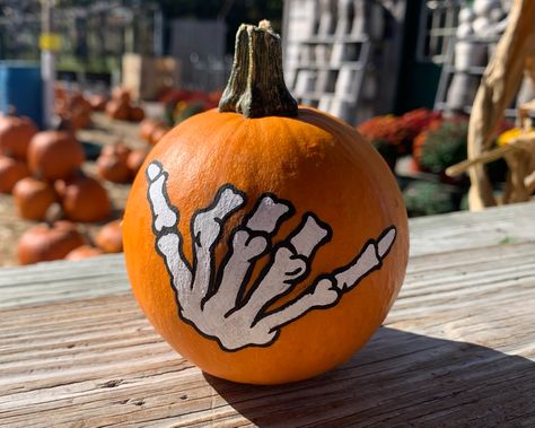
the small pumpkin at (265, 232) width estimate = 116 millimetres.
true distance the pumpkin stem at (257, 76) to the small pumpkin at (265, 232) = 72 millimetres.
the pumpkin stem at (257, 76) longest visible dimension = 40 millimetres.
